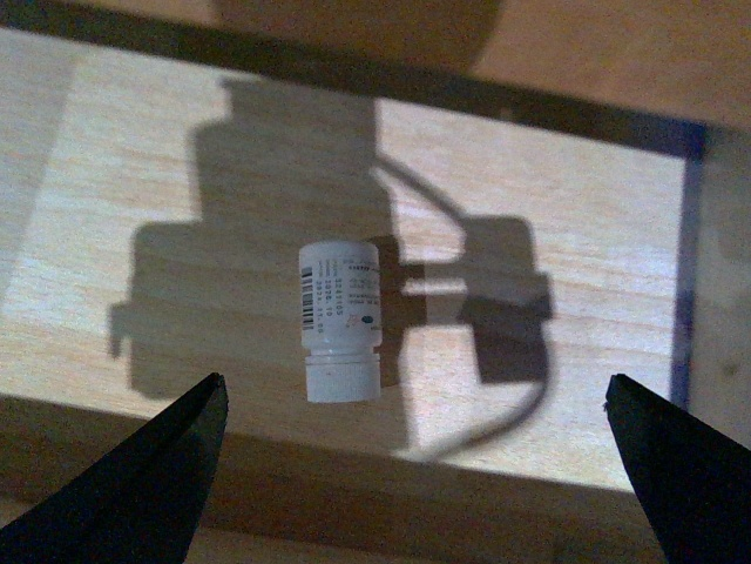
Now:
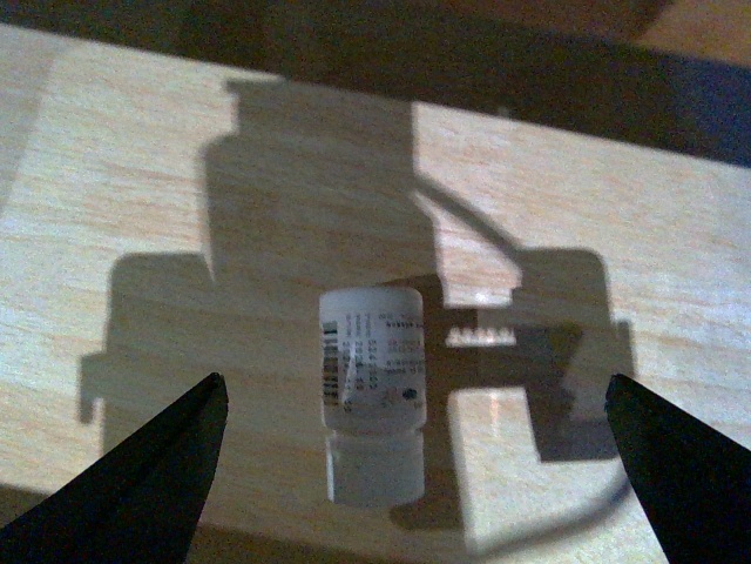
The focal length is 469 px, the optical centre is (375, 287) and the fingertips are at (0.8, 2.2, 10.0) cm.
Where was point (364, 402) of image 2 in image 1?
[333, 325]
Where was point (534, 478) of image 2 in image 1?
[469, 392]
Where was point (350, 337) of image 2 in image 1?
[321, 277]
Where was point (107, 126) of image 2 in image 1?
[123, 118]
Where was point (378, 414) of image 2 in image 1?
[343, 333]
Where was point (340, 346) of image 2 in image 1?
[314, 284]
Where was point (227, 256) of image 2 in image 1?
[223, 222]
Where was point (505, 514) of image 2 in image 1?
[446, 419]
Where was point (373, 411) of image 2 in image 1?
[340, 331]
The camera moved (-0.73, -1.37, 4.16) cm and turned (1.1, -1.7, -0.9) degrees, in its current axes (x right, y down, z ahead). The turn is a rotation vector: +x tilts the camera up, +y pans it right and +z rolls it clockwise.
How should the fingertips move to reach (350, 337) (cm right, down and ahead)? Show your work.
Match in image 1: (321, 277)
Lens distortion: small
With the camera's turn undone = (321, 277) rotated by (-1.1, 1.7, 0.9) degrees = (335, 285)
Parallax in y = 285 - 337 = -52 px
Pixels from centre = 285 - 287 = -2 px
Depth = (focal length * move down - pixels from centre * move ahead) / parallax = (469 * (-1.37) - (-2) * 4.16) / (-52) = (-642.53 - (-8.32)) / (-52) = -634.21 / (-52) = 12.2 cm
Right of the camera = (x - centre x) * depth / focal length = (350 - 375) * 12.2 / 469 = -0.7 cm
Down from the camera = (y - centre y) * depth / focal length = (337 - 287) * 12.2 / 469 = 1.3 cm
Offset = (right, down, depth) - fingertips = (-0.7, 1.3, 12.2) - (0.8, 2.2, 10.0) = (-1.5, -0.9, 2.2) cm
Between the fingers? no
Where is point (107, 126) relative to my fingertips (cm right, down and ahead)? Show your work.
Match in image 1: (123, 118)
Lens distortion: small
With the camera's turn undone = (123, 118) rotated by (-1.1, 1.7, 0.9) degrees = (145, 127)
Parallax in x = 145 - 107 = 38 px
Pixels from centre = 145 - 375 = -230 px
Depth = (focal length * move right - pixels from centre * move ahead) / parallax = (469 * (-0.73) - (-230) * 4.16) / 38 = (-342.37 - (-956.8)) / 38 = 614.43 / 38 = 16.2 cm
Right of the camera = (x - centre x) * depth / focal length = (107 - 375) * 16.2 / 469 = -9.3 cm
Down from the camera = (y - centre y) * depth / focal length = (126 - 287) * 16.2 / 469 = -5.6 cm
Offset = (right, down, depth) - fingertips = (-9.3, -5.6, 16.2) - (0.8, 2.2, 10.0) = (-10.1, -7.8, 6.2) cm
Between the fingers? no
